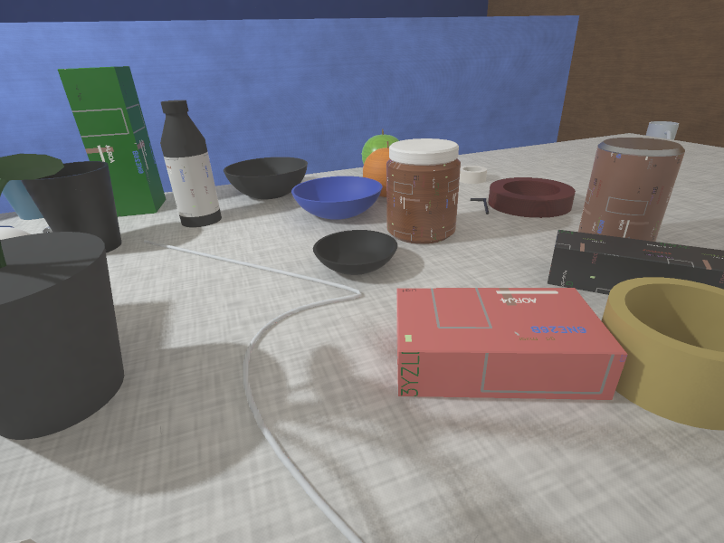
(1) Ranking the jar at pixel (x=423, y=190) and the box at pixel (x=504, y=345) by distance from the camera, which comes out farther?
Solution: the jar
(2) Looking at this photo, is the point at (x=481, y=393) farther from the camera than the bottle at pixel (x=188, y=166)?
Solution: no
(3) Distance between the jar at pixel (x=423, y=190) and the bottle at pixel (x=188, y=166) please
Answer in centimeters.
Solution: roughly 30.0 centimeters
